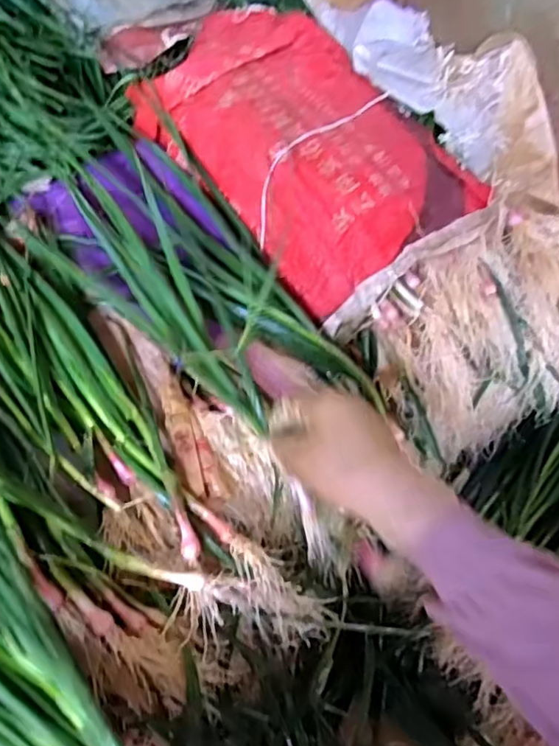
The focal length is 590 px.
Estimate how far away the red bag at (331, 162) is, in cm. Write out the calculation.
Edge pixels: (203, 20), (412, 241)
Physical size ≈ 30.0 cm
Size in pixels = √((412 - 203)² + (241 - 20)²) = 304 px
Distance from the camera = focal length × physical size / size in pixels = 590 × 30.0 / 304 = 58.2 cm
